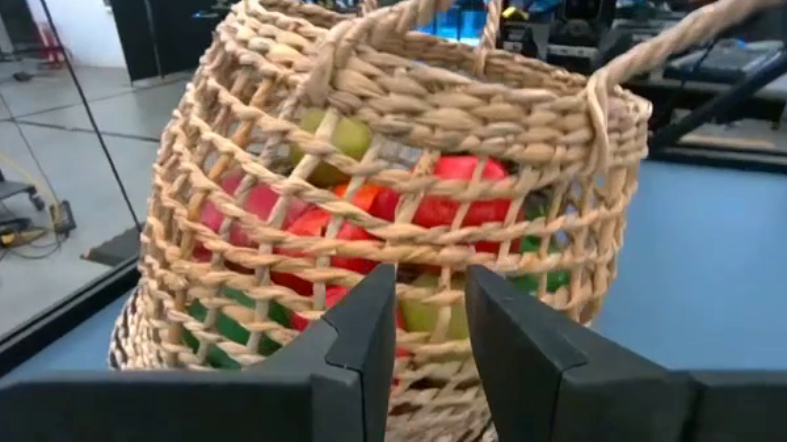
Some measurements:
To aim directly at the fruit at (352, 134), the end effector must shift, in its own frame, up.
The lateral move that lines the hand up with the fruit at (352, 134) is 1.1 in to the left.
